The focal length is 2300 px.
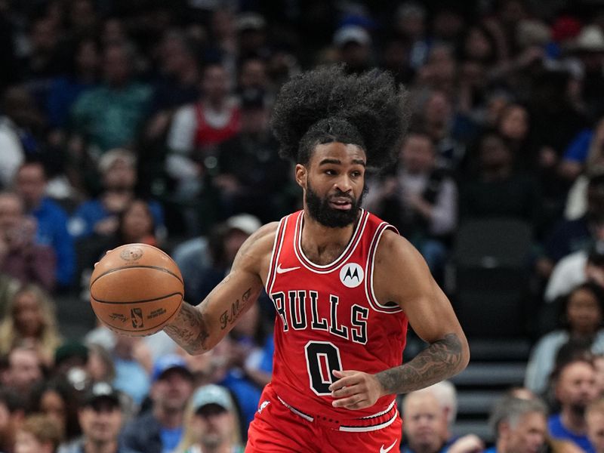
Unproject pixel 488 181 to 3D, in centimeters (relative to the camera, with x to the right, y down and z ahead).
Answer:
(159, -38, 1967)

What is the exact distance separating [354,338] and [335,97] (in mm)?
1163

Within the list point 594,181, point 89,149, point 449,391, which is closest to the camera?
point 449,391

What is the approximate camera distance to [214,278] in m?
18.3

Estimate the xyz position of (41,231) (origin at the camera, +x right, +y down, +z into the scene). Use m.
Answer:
(-2.20, 0.04, 19.45)

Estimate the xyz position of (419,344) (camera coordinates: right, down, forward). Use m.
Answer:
(0.95, 0.95, 18.55)

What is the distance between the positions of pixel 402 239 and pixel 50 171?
11859 mm

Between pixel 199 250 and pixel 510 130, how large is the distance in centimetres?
334

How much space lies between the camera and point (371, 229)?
9805mm

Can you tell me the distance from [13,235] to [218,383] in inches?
123

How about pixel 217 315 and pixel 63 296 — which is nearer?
pixel 217 315

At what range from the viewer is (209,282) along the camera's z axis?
59.9ft

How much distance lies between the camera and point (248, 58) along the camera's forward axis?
2302cm

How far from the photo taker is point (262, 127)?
819 inches

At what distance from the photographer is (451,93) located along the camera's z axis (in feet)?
74.9

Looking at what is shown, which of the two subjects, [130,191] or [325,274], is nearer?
[325,274]

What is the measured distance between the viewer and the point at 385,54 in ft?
81.6

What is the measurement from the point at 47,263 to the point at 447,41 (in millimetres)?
7626

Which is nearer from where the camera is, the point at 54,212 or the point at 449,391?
the point at 449,391

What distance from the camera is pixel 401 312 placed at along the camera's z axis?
32.1 ft

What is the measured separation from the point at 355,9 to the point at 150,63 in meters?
3.67

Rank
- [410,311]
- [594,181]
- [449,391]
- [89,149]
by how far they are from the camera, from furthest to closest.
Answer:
[89,149] → [594,181] → [449,391] → [410,311]

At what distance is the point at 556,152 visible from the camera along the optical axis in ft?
70.0
